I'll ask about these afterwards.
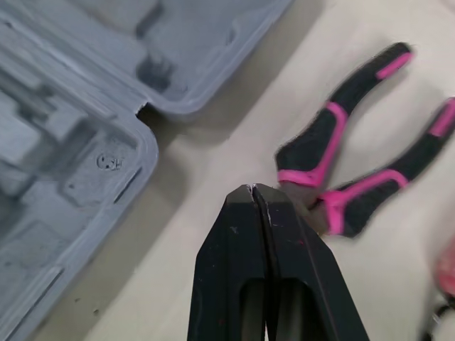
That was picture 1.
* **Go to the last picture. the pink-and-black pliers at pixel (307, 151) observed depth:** 121 mm.
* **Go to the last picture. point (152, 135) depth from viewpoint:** 111 mm.
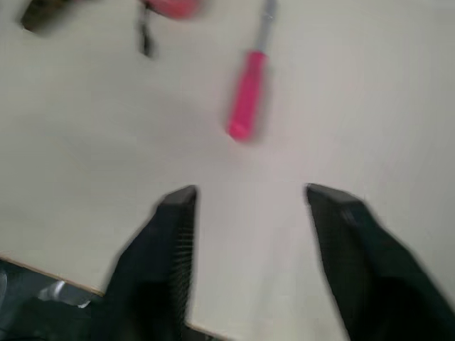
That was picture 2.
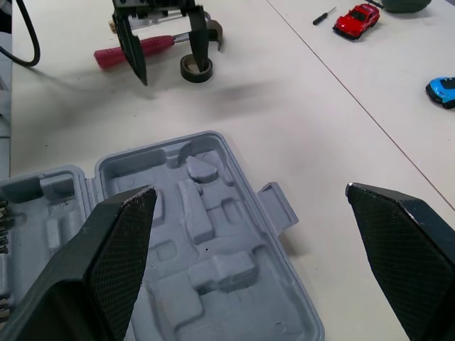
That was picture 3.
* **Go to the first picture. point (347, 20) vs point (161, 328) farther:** Point (347, 20).
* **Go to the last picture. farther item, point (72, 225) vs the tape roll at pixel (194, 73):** The tape roll at pixel (194, 73).
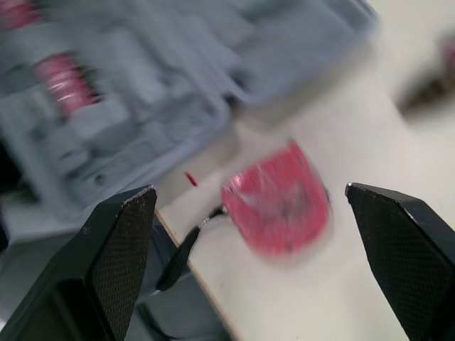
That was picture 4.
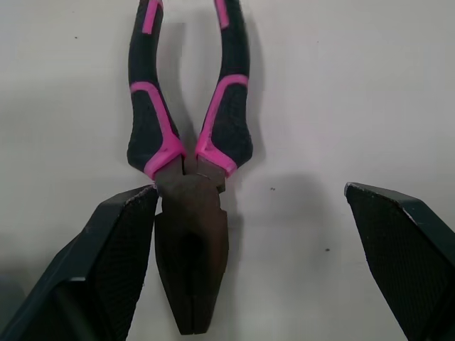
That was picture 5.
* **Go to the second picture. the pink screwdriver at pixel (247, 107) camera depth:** 225 mm.
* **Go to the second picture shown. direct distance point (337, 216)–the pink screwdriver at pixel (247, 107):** 164 mm.
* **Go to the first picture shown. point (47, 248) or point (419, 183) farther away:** Point (419, 183).
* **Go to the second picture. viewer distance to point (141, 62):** 246 mm.
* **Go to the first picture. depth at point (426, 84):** 151 mm.
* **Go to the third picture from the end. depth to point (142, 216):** 87 mm.
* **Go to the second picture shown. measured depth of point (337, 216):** 75 mm.
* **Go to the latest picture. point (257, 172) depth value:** 116 mm.
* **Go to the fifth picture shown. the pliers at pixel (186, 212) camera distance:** 90 mm.
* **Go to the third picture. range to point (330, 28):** 455 mm.
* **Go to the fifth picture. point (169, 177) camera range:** 101 mm.
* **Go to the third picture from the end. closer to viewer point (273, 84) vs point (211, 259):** Point (211, 259).
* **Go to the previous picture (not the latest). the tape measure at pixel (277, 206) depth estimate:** 163 mm.
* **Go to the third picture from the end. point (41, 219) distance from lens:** 225 mm.
